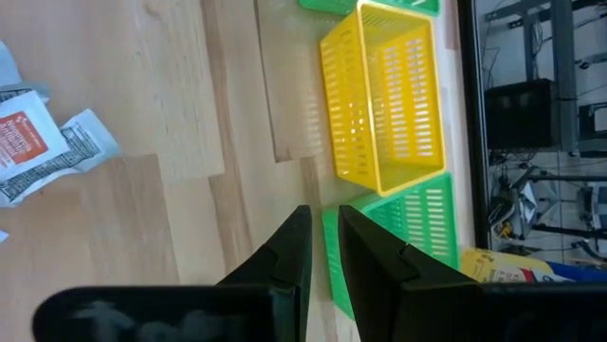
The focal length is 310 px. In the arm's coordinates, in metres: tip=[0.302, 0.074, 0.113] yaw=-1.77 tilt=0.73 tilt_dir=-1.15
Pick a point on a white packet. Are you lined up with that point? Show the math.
White packet: pixel (32, 142)
Spot straight below the gripper: (208, 199)
Offset right in the picture ≈ -0.092 m
Offset up in the picture ≈ 0.031 m
Picture right, in the arm's axes = (cos(yaw), sin(yaw)) = (cos(-1.77), sin(-1.77)) = (-0.198, -0.980)
Picture up, in the arm's axes = (-sin(yaw), cos(yaw)) = (0.980, -0.198)
Move = offset right × picture right + offset up × picture up = -0.092 × (-0.198, -0.980) + 0.031 × (0.980, -0.198) = (0.049, 0.084) m
Goal = tip + move = (0.302, 0.074) + (0.049, 0.084) = (0.351, 0.158) m
Distance to move = √(0.049² + 0.084²) = 0.097 m
Lined up (within 0.02 m)? 0.097 ≥ 0.02, so no
